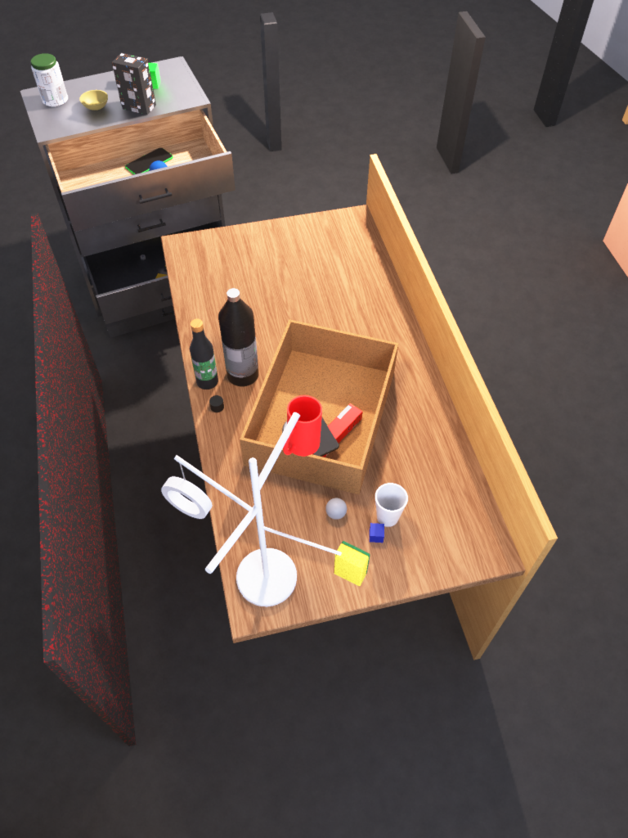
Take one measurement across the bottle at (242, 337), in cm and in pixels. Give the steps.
Physical span ≈ 8.4 cm
Edge pixels: (222, 339), (255, 336)
Span in pixels = √((255 - 222)² + (339 - 336)²) = 33 px
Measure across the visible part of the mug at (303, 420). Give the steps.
Physical span ≈ 12.1 cm
Edge pixels: (300, 455), (306, 395)
Span in pixels = √((306 - 300)² + (455 - 395)²) = 60 px
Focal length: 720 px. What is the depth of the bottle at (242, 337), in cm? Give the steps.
Distance = focal length · physical span / span in pixels = 720 · 8.4 / 33 = 183.3 cm
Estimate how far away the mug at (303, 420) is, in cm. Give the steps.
Distance = focal length · physical span / span in pixels = 720 · 12.1 / 60 = 145.2 cm
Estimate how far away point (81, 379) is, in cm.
234.0
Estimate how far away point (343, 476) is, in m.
1.73
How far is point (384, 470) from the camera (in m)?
1.81
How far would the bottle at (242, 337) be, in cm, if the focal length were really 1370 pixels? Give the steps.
Distance = focal length · physical span / span in pixels = 1370 · 8.4 / 33 = 348.7 cm
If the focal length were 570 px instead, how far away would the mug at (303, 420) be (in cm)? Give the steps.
Distance = focal length · physical span / span in pixels = 570 · 12.1 / 60 = 115.0 cm
